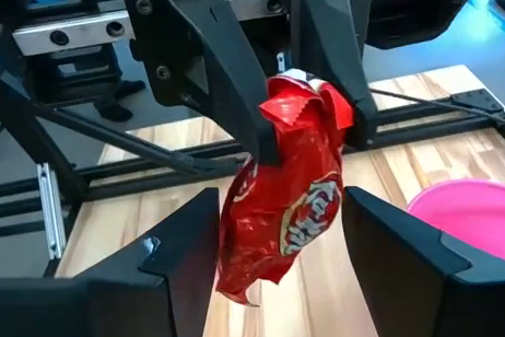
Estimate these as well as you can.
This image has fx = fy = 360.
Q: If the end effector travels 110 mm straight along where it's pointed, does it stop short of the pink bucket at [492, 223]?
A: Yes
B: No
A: A
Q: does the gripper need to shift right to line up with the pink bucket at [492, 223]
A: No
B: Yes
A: B
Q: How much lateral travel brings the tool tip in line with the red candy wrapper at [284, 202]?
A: 4 mm left
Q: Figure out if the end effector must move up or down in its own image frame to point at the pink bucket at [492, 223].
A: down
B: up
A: A
